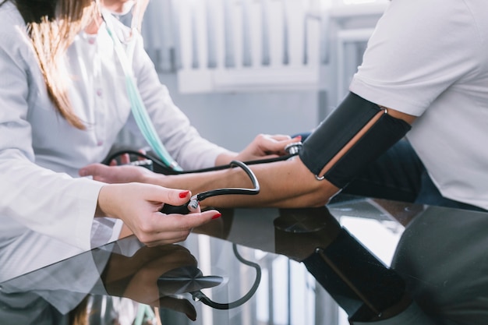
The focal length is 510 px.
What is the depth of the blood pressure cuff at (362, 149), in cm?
82.7
